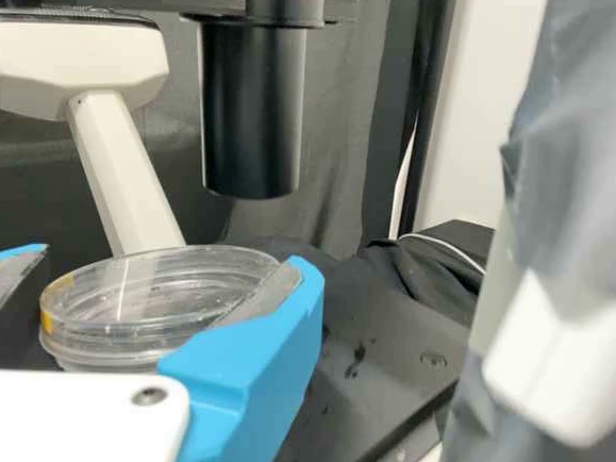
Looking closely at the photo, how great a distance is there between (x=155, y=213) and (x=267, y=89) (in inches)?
6.33

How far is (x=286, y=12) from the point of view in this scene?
0.530 feet

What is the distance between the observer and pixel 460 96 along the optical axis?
91.6cm

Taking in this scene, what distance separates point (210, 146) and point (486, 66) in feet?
2.658

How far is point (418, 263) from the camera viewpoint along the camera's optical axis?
80.7cm

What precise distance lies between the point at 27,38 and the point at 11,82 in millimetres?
29

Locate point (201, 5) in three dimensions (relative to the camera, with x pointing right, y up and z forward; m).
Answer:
(-0.033, 0.070, 0.150)

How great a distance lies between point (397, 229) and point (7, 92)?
828 millimetres

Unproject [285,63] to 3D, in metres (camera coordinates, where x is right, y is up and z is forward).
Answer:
(-0.008, 0.061, 0.173)

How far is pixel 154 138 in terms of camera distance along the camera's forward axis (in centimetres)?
67.7

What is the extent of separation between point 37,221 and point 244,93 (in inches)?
22.43

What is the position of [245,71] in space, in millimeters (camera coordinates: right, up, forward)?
(-22, 57, 170)

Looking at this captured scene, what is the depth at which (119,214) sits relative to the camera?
30.0 cm

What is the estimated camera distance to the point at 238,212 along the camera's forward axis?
0.778 metres

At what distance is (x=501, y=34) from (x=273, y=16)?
80.5cm

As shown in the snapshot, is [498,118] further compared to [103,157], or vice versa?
[498,118]

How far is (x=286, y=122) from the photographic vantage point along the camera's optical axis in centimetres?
18.4

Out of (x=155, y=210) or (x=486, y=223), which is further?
(x=486, y=223)

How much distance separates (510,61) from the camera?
837 millimetres

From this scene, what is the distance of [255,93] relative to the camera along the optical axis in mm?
174

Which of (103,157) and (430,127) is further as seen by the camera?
(430,127)
